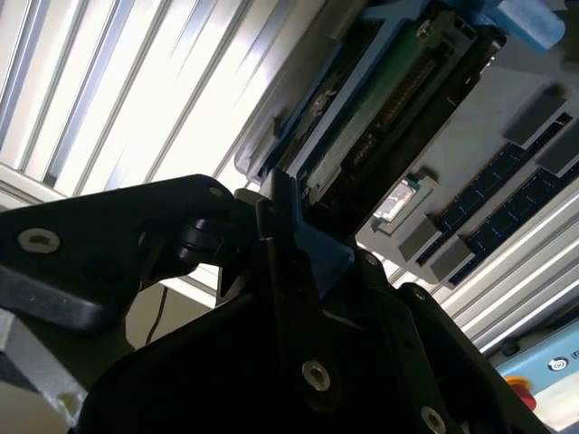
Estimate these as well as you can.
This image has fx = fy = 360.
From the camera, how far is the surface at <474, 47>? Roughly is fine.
The camera is 11 centimeters from the surface at <474, 47>.
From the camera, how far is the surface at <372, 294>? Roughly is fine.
The camera is 10 centimeters from the surface at <372, 294>.
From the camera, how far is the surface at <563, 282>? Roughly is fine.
The camera is 32 centimeters from the surface at <563, 282>.
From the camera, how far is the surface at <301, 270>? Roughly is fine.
The camera is 9 centimeters from the surface at <301, 270>.
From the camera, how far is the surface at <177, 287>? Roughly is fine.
The camera is 32 centimeters from the surface at <177, 287>.
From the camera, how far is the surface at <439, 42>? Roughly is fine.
The camera is 12 centimeters from the surface at <439, 42>.
